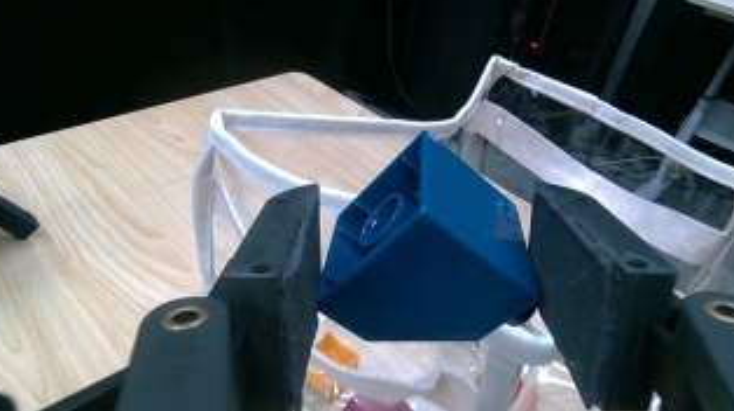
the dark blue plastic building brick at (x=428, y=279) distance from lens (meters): 0.09
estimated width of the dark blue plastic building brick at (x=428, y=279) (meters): 0.04
